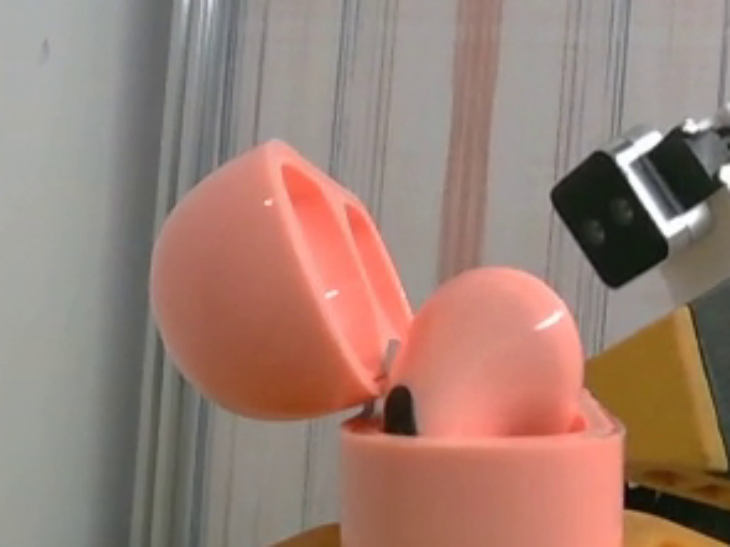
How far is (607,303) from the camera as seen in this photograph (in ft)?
2.404

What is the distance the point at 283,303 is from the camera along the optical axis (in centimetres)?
7.1

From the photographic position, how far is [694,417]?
0.196 m

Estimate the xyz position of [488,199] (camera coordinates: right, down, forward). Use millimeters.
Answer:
(100, -60, 768)

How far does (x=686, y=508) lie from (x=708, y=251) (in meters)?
0.079

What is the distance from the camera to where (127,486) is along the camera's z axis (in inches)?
37.41

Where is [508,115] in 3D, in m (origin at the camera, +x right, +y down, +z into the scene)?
(0.115, -0.127, 0.760)

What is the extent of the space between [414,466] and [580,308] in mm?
697

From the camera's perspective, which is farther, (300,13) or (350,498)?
(300,13)

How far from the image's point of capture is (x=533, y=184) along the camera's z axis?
0.754m

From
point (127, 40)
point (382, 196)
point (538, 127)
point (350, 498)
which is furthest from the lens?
point (127, 40)

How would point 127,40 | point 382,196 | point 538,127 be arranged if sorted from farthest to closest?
1. point 127,40
2. point 382,196
3. point 538,127

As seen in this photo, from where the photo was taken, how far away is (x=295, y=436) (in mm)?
841

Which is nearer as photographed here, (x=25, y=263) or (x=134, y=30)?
(x=25, y=263)

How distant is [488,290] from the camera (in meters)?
0.073

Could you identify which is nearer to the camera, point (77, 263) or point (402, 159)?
point (402, 159)

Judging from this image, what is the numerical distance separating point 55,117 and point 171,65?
11.1cm

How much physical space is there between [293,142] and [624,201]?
0.565 metres

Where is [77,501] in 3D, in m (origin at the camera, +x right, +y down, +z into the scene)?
(-0.249, 0.198, 0.889)

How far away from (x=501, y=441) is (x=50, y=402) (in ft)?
2.724

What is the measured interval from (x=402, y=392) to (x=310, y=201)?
19 millimetres

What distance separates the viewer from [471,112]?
0.773 m

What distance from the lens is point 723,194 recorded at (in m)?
0.286
